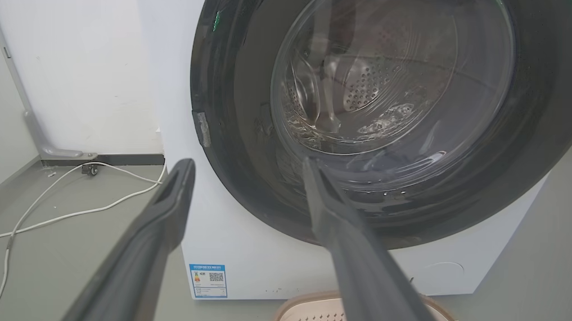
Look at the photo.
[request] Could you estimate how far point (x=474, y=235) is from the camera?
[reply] 54.5 cm
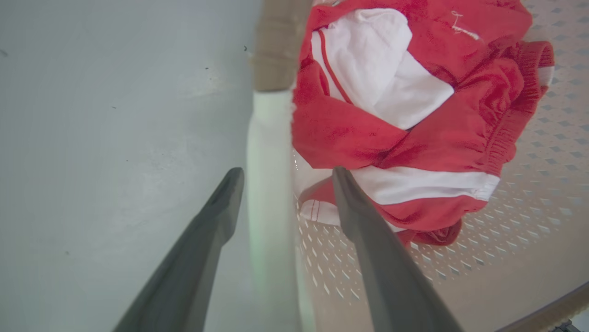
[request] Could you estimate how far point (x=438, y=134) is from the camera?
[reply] 18.2 cm
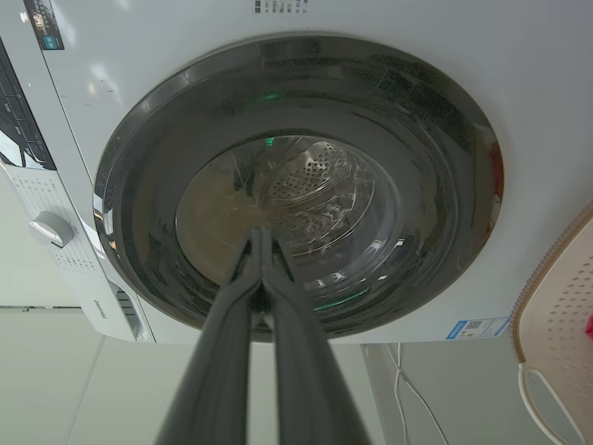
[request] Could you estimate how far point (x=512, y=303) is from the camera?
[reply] 61.1 cm
